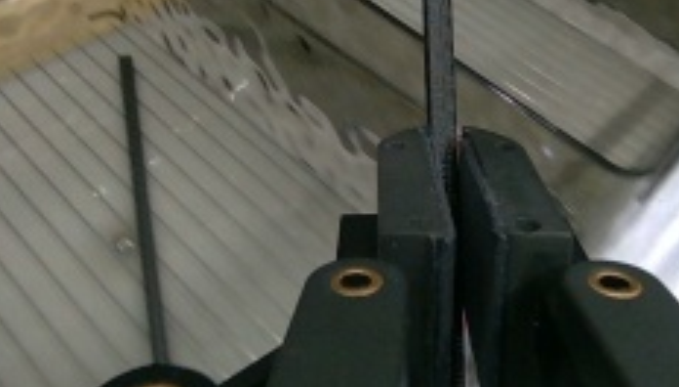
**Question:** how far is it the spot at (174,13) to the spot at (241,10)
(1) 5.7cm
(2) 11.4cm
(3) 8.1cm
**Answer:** 1

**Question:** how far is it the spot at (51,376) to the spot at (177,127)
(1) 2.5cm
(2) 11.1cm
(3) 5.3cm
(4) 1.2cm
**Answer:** 2

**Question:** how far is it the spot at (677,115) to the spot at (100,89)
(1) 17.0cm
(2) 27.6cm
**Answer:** 2

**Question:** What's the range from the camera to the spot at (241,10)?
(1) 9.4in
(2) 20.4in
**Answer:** 1

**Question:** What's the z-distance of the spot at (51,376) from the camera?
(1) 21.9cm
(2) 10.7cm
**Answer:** 1

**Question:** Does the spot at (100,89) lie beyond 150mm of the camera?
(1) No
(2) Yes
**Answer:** 2

